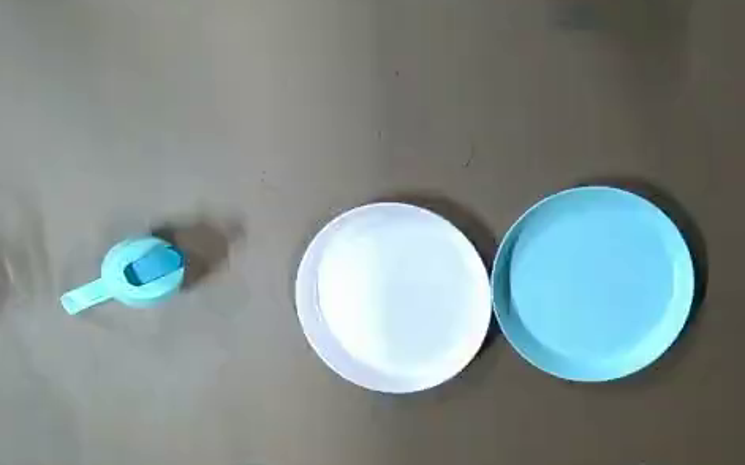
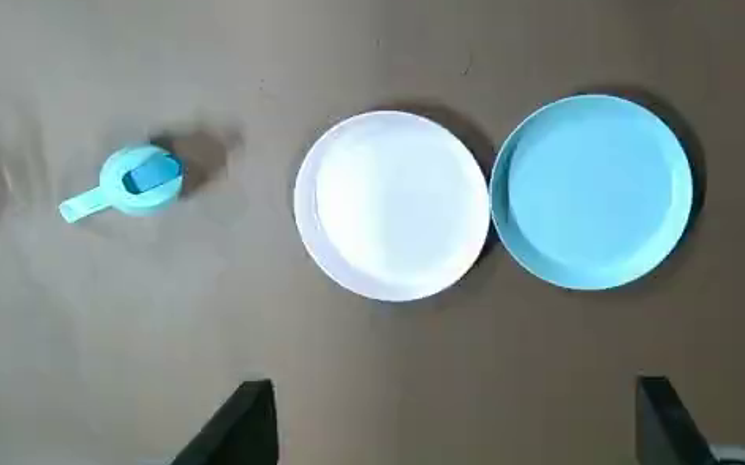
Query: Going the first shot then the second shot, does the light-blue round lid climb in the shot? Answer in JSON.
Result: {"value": "yes"}
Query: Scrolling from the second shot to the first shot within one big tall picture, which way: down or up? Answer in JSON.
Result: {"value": "up"}
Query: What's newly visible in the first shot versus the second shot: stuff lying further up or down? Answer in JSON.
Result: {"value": "up"}
